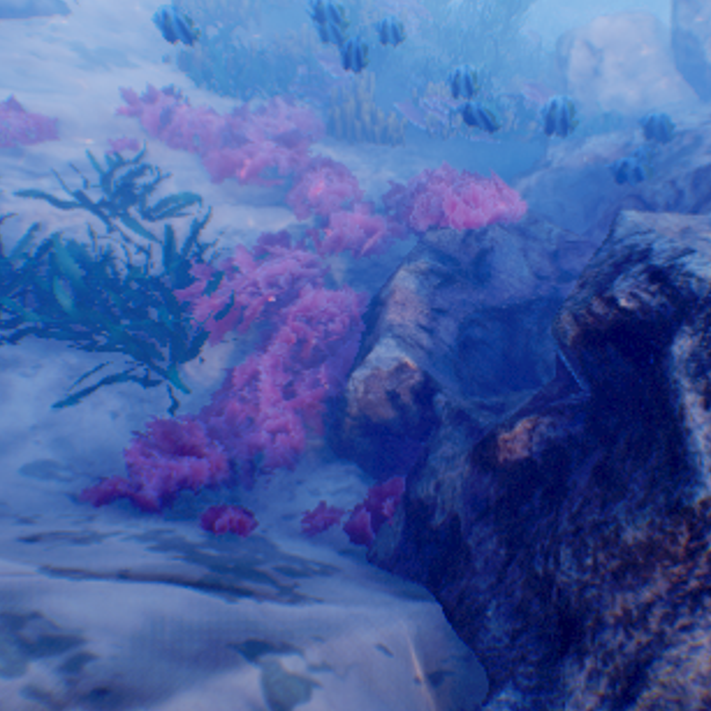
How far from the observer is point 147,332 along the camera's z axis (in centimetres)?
855

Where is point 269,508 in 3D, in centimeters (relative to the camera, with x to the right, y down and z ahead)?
(-70, 132, 680)

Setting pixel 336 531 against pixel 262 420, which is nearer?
pixel 336 531

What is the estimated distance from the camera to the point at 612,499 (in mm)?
4034

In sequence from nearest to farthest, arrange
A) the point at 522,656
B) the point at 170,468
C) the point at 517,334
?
1. the point at 522,656
2. the point at 170,468
3. the point at 517,334

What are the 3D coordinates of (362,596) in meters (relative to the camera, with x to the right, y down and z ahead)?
(0.08, 1.42, 4.58)

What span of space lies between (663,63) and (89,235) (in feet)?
41.1

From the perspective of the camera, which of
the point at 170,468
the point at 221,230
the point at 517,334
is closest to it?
the point at 170,468

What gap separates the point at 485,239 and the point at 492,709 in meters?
5.50

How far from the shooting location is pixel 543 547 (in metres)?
4.29

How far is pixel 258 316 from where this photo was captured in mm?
8693

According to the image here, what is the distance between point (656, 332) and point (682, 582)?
5.07 feet

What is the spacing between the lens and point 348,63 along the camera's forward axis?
31.3 ft

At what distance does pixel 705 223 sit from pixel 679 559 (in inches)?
142

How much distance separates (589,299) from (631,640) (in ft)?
7.00

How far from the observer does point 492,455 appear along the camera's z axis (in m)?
5.08

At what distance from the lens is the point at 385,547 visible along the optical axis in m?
5.67

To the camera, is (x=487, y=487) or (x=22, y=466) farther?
(x=22, y=466)

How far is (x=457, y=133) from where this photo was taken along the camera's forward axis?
13.4 m

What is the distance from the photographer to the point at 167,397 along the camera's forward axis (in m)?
7.92

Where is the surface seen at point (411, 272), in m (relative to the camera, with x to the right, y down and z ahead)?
(0.63, -0.90, 7.79)

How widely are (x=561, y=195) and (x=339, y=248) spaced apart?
4148 mm

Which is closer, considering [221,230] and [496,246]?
[496,246]
